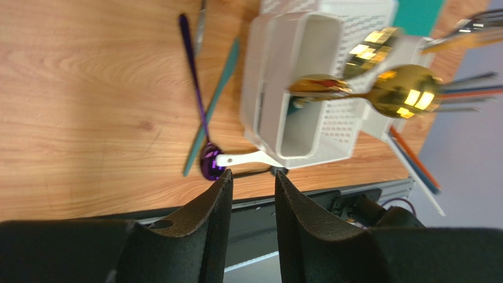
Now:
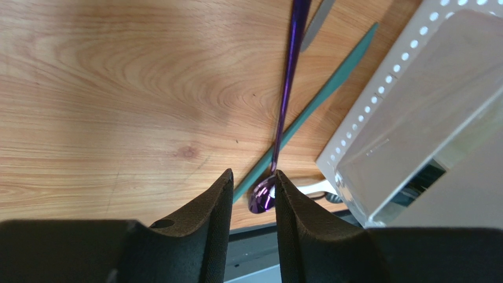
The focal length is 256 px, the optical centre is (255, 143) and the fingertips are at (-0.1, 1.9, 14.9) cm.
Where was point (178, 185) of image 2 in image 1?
[145, 153]
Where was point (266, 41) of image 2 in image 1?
[173, 52]
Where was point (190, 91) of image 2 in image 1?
[138, 84]
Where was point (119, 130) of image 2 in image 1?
[102, 109]
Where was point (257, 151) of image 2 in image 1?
[193, 126]
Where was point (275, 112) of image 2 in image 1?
[195, 96]
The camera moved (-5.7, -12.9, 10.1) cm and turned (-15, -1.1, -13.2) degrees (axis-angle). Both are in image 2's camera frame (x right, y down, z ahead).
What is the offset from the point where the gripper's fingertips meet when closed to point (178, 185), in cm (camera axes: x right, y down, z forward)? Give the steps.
In image 1: (145, 153)
Lens distortion: small
Without the rotation = (145, 153) rotated by (15, 1.1, 13.2) degrees = (155, 60)
Shift in y = 60 − 185 = -125 px
Pixels from centre = 60 − 143 = -83 px
Depth = (focal length × move down − pixels from centre × move ahead) ÷ shift = (256 × (-12.9) − (-83) × 10.1) ÷ (-125) = (-3302.4 − (-838.3)) ÷ (-125) = -2464.1 ÷ (-125) = 19.7 cm
Right of the camera = (x − centre x) × depth ÷ focal length = (178 − 255) × 19.7 ÷ 256 = -5.9 cm
Down from the camera = (y − centre y) × depth ÷ focal length = (185 − 143) × 19.7 ÷ 256 = 3.2 cm
Offset = (right, down, depth) − fingertips = (-5.9, 3.2, 19.7) − (-0.1, 1.9, 14.9) = (-5.8, 1.3, 4.8) cm
Between the fingers? no
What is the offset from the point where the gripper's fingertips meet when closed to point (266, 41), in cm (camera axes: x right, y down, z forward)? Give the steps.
In image 1: (173, 52)
Lens distortion: small
Without the rotation = (173, 52) rotated by (15, 1.1, 13.2) degrees = (201, -52)
Shift in y = -52 − 41 = -93 px
Pixels from centre = -52 − 143 = -195 px
Depth = (focal length × move down − pixels from centre × move ahead) ÷ shift = (256 × (-12.9) − (-195) × 10.1) ÷ (-93) = (-3302.4 − (-1969.5)) ÷ (-93) = -1332.9 ÷ (-93) = 14.3 cm
Right of the camera = (x − centre x) × depth ÷ focal length = (266 − 255) × 14.3 ÷ 256 = 0.6 cm
Down from the camera = (y − centre y) × depth ÷ focal length = (41 − 143) × 14.3 ÷ 256 = -5.7 cm
Offset = (right, down, depth) − fingertips = (0.6, -5.7, 14.3) − (-0.1, 1.9, 14.9) = (0.7, -7.6, -0.6) cm
Between the fingers? no
